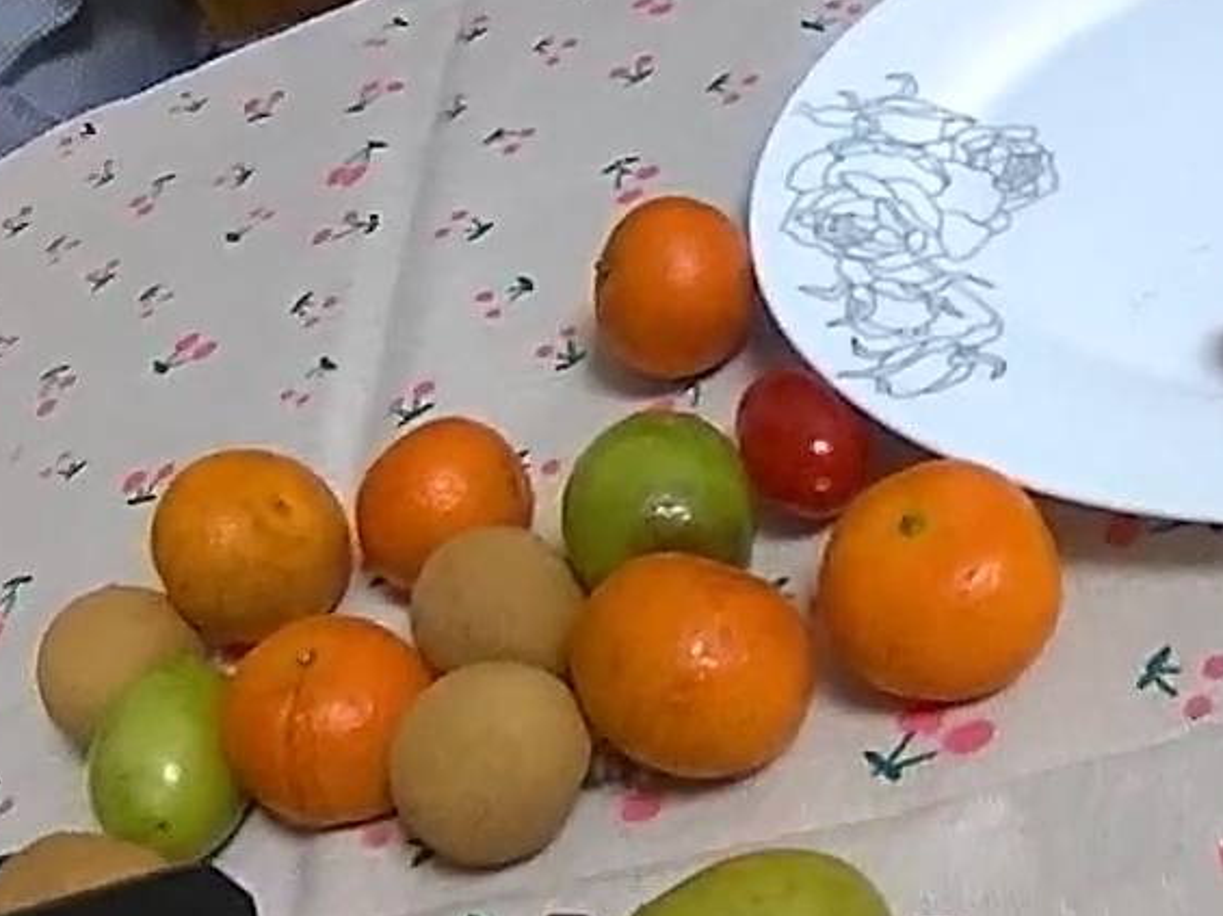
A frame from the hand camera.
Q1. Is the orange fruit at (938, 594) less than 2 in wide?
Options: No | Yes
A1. Yes

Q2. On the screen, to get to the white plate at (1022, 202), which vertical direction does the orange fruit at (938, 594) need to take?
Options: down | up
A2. up

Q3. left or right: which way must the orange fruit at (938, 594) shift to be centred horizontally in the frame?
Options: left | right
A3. left

